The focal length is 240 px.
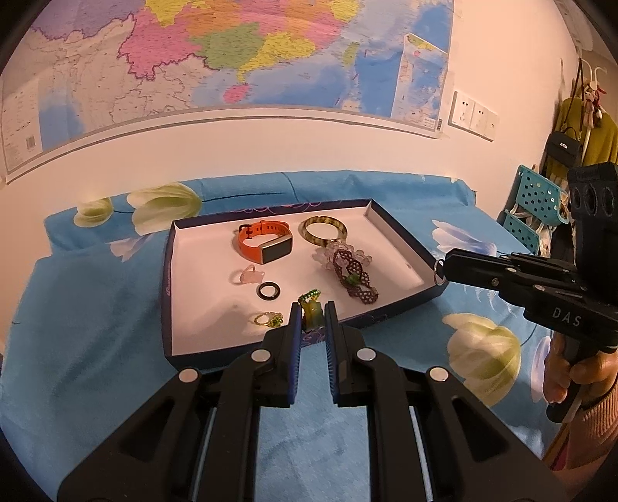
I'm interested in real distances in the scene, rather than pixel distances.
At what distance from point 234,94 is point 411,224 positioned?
35.1 centimetres

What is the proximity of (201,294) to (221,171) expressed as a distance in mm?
208

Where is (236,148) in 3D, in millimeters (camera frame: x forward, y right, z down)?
(329, -115, -153)

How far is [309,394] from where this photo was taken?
162 mm

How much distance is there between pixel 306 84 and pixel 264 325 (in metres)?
0.335

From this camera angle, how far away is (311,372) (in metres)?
0.178

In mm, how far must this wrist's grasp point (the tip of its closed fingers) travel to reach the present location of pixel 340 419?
100

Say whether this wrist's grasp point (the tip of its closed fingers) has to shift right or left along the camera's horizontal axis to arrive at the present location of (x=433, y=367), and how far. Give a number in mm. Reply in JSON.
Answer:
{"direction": "right", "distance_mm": 44}

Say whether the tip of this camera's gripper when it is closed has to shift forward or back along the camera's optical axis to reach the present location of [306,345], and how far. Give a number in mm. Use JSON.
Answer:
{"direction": "forward", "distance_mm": 64}

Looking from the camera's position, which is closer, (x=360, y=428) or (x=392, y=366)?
(x=392, y=366)

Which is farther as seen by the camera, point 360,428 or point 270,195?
point 270,195

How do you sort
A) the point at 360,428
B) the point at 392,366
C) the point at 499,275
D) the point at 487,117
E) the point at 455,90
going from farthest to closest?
the point at 487,117
the point at 455,90
the point at 360,428
the point at 499,275
the point at 392,366

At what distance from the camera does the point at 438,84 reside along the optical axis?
1.170 feet

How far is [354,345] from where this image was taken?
8.8 cm

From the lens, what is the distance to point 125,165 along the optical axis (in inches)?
10.47

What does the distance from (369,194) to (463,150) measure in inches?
13.18

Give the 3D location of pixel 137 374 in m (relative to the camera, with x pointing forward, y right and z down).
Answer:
(0.141, -0.149, 0.107)

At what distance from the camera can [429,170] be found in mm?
497

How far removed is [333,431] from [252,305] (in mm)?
139

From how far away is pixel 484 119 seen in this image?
44.6 cm

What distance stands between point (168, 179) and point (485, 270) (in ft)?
1.319

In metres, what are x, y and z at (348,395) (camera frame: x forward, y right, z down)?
(0.066, 0.012, 0.048)

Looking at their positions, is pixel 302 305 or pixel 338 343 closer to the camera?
pixel 338 343

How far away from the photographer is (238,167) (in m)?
0.347

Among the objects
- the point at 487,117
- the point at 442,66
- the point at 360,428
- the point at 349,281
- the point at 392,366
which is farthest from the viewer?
the point at 487,117

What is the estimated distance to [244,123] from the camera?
30.9 centimetres

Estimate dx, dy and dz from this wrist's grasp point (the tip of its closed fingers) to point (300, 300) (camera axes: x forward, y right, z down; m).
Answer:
(-0.004, -0.006, -0.007)
